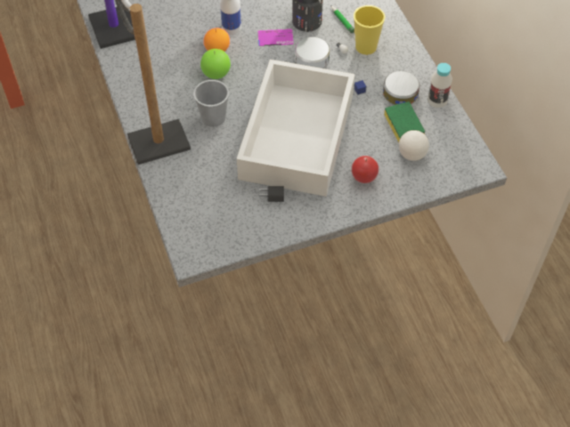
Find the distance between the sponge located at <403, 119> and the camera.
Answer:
Roughly 2.15 m from the viewpoint.
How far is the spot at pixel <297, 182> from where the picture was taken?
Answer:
2.04 m from the camera.
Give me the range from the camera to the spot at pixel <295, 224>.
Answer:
Its depth is about 2.02 m.
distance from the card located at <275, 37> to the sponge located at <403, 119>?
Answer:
roughly 0.41 m
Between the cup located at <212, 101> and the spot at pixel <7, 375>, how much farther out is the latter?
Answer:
0.63 m.
